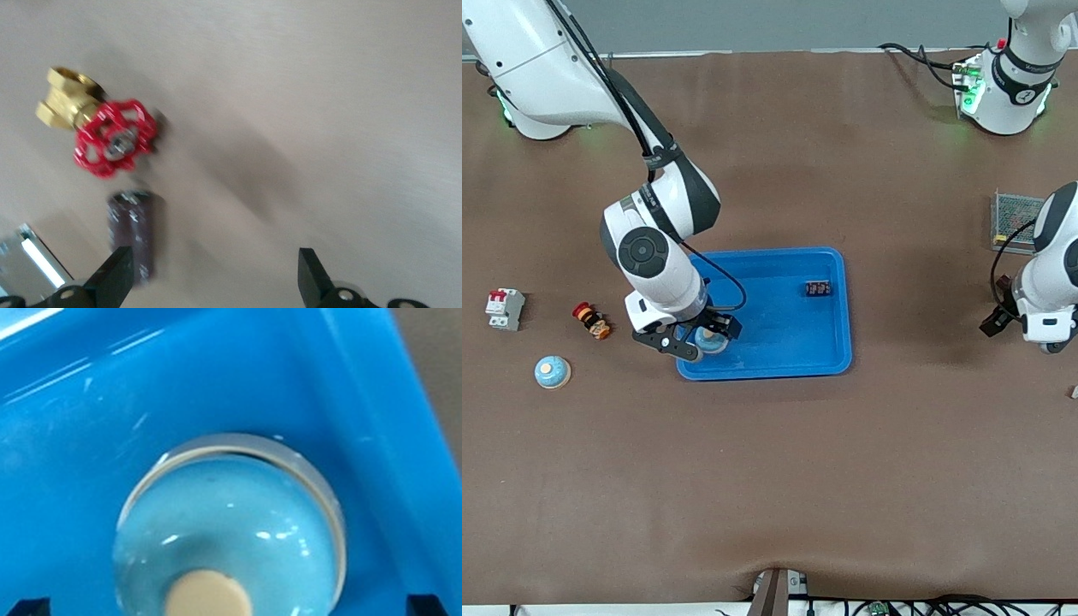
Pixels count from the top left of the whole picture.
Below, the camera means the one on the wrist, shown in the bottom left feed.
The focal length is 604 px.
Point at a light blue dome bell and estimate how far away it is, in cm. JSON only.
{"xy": [231, 555], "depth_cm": 13.9}
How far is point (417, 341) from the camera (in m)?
0.16
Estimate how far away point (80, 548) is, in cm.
18.3
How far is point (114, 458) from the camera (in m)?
0.18
